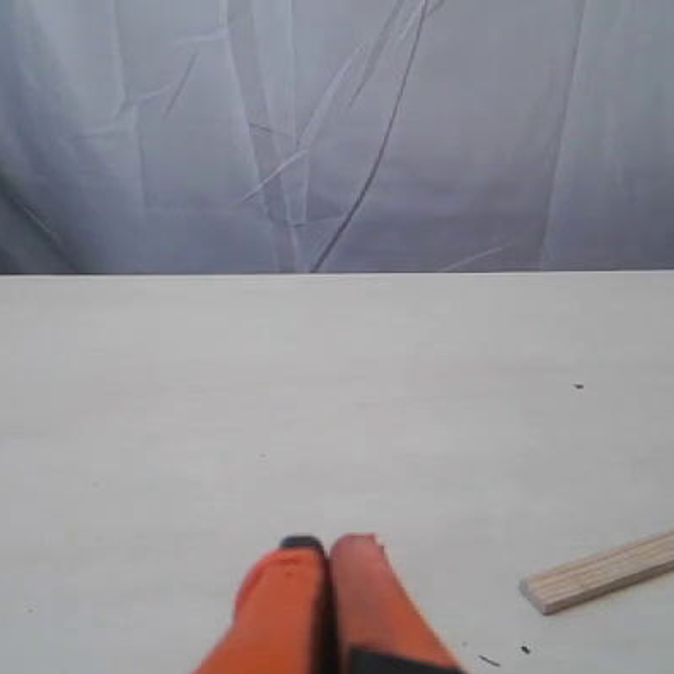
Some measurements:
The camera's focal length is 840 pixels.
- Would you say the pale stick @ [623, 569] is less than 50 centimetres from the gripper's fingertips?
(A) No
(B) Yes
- (B)
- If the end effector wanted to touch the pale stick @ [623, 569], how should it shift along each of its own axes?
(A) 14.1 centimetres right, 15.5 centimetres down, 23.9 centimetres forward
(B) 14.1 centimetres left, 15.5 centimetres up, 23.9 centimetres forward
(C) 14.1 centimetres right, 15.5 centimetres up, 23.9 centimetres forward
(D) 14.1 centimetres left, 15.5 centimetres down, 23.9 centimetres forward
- (A)
